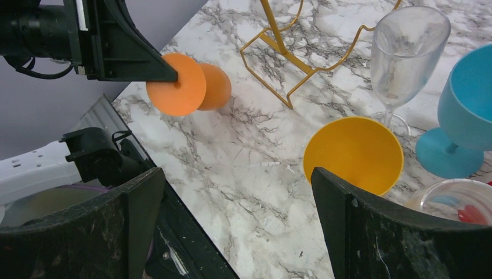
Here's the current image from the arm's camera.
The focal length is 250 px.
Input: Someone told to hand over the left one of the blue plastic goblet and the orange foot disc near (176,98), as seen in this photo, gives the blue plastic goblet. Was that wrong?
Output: yes
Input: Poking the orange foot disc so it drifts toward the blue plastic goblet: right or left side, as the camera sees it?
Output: left
